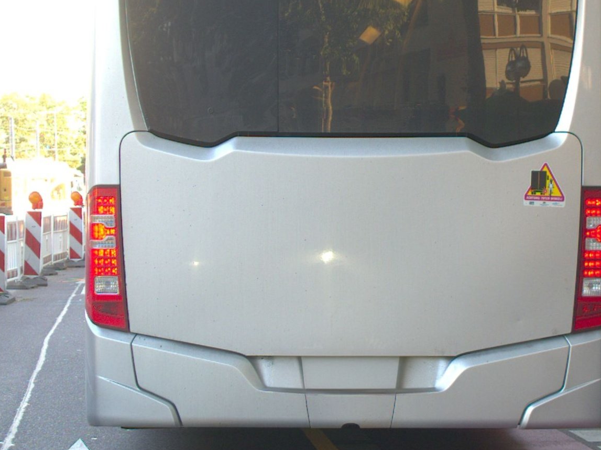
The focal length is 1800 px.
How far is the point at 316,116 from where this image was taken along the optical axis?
8.21 metres

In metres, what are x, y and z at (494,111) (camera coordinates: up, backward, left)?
(0.52, -8.30, -0.90)

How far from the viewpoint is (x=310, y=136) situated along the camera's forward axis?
823 centimetres

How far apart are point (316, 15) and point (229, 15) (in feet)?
1.32

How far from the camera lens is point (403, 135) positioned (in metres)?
8.20

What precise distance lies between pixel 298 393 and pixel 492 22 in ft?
6.27

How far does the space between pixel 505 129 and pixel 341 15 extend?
0.91 metres

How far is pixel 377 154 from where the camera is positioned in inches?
322

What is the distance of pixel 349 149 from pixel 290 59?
49 cm

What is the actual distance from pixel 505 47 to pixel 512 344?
4.44 feet

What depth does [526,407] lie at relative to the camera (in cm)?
828

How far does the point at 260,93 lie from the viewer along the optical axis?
8214 mm

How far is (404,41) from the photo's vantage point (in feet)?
26.8

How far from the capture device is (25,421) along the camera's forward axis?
11657 millimetres

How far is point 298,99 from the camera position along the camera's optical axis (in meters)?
8.20

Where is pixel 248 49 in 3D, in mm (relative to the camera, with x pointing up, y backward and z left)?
(799, -8191, 238)

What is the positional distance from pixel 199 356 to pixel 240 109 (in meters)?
1.14

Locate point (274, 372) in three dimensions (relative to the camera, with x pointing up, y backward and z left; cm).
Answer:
(-67, -827, 12)
